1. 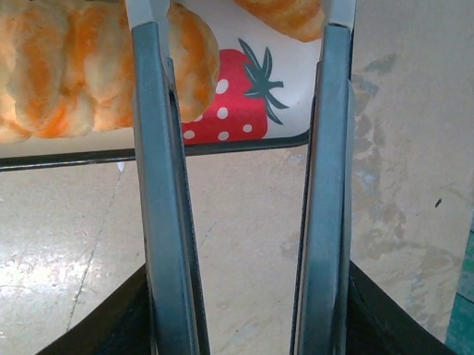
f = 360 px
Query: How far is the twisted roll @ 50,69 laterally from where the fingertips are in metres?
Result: left 0.076 m
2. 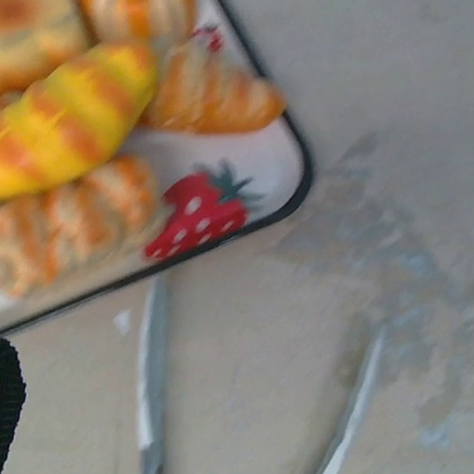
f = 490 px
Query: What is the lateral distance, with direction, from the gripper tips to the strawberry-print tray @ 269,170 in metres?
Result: right 0.008 m
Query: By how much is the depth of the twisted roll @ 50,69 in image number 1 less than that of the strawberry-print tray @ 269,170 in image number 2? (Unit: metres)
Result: 0.201 m
